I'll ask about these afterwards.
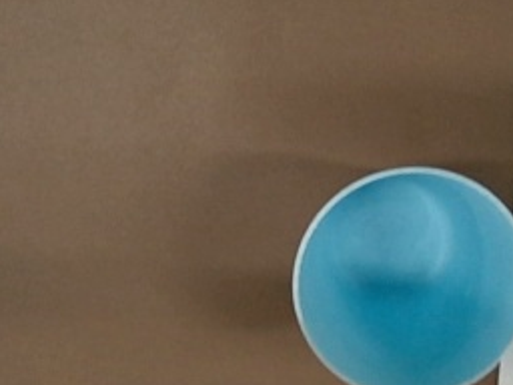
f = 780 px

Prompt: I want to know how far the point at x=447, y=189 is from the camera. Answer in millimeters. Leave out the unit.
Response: 285

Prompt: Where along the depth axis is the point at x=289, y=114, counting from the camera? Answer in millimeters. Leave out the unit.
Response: 325

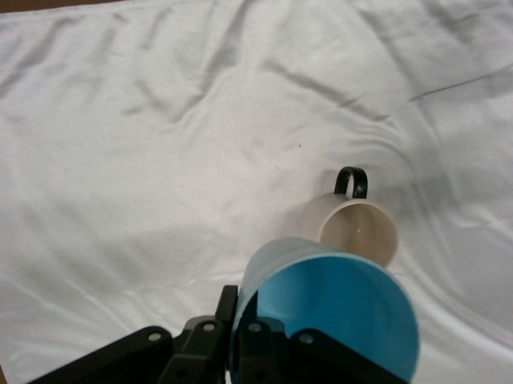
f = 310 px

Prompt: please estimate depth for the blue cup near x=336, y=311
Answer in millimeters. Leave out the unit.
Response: 183

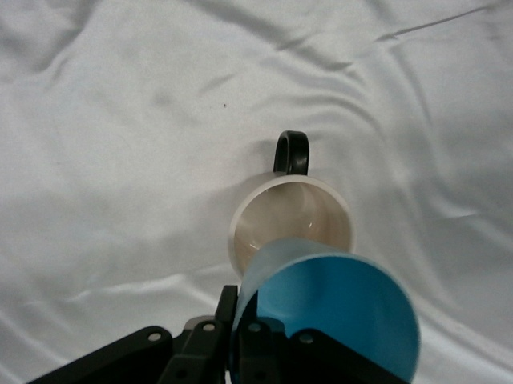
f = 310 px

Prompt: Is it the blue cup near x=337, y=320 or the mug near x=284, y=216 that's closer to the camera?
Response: blue cup

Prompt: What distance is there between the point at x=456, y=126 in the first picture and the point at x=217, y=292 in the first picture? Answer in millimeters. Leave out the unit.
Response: 123

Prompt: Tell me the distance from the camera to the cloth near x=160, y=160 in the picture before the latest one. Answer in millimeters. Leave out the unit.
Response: 383

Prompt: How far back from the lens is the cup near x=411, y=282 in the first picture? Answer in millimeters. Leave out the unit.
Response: 328

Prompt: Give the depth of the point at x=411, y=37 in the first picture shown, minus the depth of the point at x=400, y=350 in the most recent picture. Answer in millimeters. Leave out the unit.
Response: 181

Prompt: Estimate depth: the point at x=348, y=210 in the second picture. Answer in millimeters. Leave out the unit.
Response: 410

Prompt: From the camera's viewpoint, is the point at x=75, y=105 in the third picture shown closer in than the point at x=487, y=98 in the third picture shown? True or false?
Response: True

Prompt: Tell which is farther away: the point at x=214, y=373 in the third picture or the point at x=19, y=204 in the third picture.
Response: point at x=19, y=204 in the third picture

